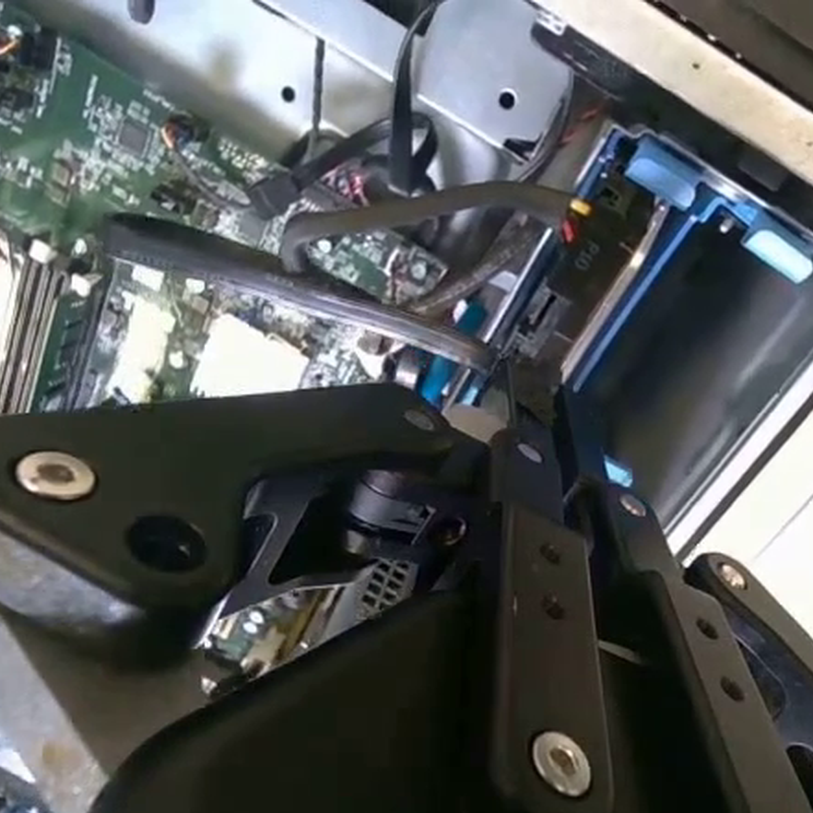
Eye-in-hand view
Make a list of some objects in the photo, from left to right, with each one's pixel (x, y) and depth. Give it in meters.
black cable: [152, 242]; 0.149 m
black cable: [270, 196]; 0.286 m
black cable: [406, 170]; 0.232 m

